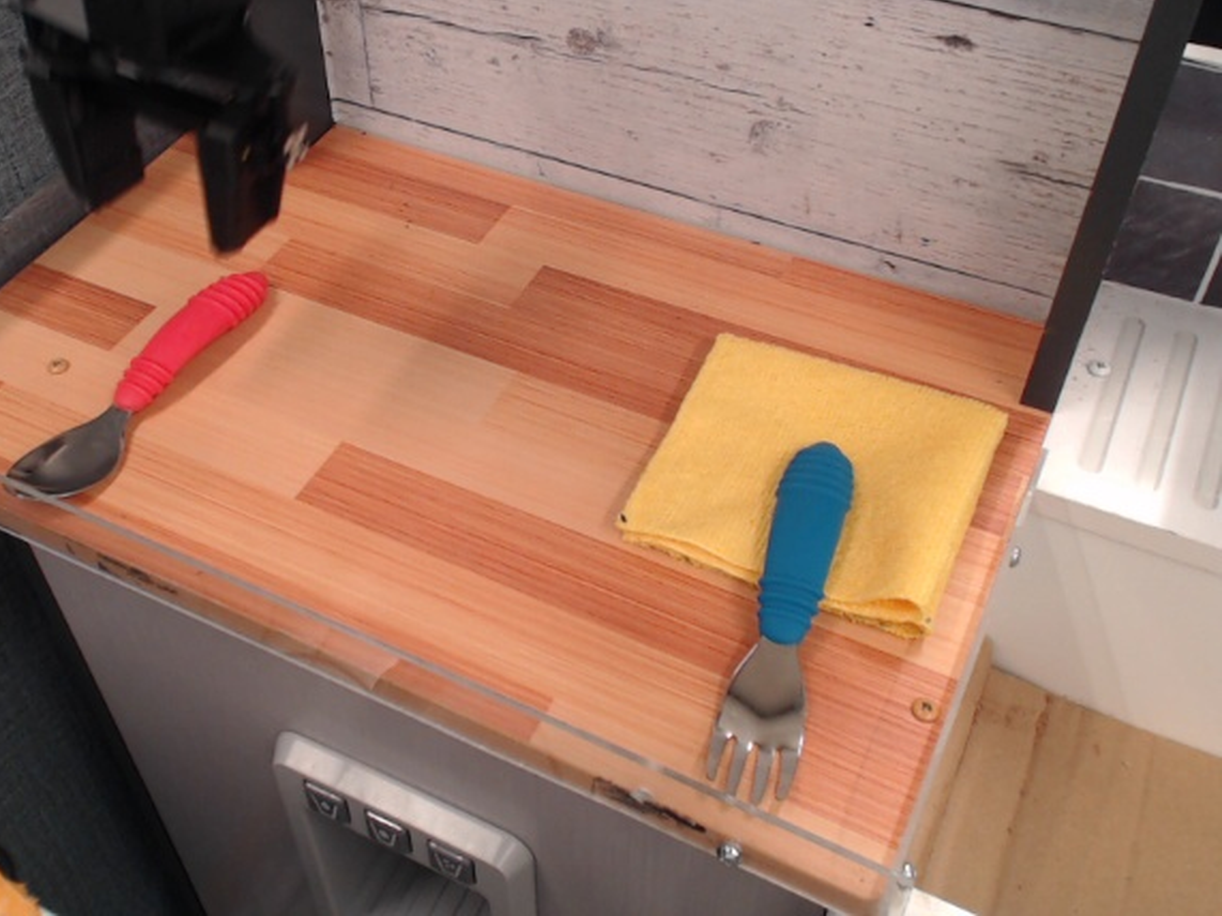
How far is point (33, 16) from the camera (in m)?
0.398
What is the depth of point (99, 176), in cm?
43.5
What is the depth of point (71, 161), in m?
0.425
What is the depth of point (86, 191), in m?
0.433
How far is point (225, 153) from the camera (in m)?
0.387
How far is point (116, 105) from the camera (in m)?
0.411
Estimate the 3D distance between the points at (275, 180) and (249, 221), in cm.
1.6
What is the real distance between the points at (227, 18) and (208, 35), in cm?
1.1
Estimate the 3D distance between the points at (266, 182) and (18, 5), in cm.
9.1
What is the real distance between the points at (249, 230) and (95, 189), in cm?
5.7
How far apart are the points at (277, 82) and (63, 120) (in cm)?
8.3
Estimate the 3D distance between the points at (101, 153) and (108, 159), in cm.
0.4
